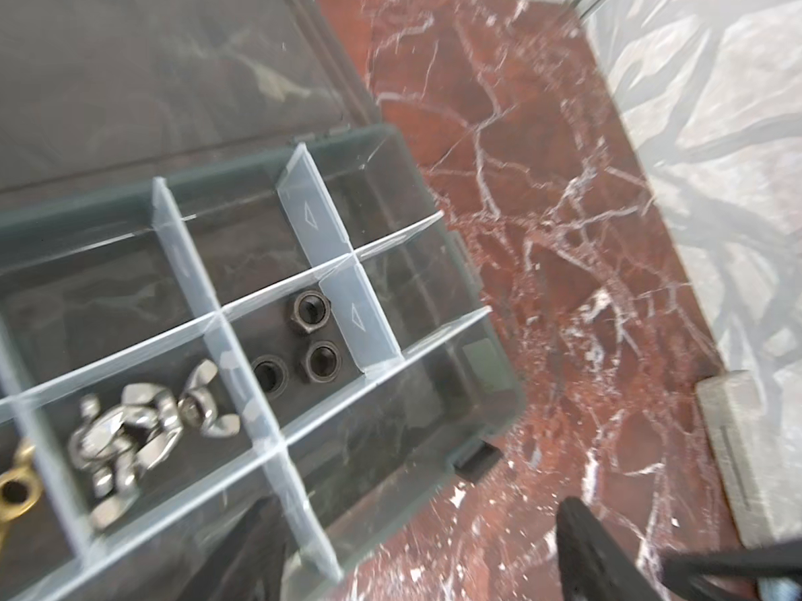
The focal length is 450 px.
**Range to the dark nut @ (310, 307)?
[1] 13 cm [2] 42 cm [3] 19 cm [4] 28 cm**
4

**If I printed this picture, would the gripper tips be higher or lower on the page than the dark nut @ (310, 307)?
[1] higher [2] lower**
2

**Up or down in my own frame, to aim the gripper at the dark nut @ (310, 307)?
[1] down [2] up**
1

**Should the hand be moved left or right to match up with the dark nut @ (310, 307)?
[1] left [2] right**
1

